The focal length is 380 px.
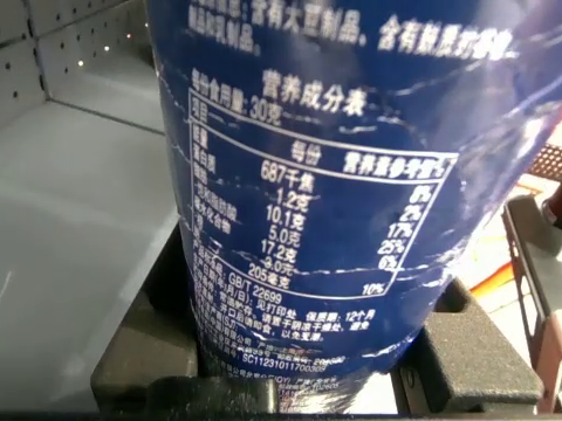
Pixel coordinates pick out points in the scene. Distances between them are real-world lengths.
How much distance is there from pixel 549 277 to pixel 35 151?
0.553 m

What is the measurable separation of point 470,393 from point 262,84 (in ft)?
0.211

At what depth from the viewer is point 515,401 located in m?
0.069

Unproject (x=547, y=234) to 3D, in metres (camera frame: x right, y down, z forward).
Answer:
(0.343, 0.031, 0.512)

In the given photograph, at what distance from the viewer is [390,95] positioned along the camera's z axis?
0.040 meters

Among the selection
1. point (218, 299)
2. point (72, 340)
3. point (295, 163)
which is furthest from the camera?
point (72, 340)

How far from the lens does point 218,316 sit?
6.9 cm

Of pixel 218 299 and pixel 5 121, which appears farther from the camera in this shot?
pixel 5 121

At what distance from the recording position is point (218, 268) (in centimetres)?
6.2

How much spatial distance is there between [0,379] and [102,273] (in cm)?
7.6

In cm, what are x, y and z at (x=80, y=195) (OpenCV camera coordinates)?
(-14.9, -1.1, 27.4)

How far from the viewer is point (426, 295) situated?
66mm

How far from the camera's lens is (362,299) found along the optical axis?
0.200 feet

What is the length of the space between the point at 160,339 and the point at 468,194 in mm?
62

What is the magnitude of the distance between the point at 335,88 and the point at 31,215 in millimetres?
274

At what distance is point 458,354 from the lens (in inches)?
2.98

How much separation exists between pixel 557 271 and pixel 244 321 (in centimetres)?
52.9

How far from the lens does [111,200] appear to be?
0.278 meters

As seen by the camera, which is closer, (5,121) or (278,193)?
(278,193)

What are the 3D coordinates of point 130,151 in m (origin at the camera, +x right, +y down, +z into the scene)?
(-0.131, -0.051, 0.325)

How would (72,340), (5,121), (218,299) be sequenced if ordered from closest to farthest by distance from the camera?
1. (218,299)
2. (72,340)
3. (5,121)

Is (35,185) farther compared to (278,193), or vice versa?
(35,185)

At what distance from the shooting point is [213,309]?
6.9cm
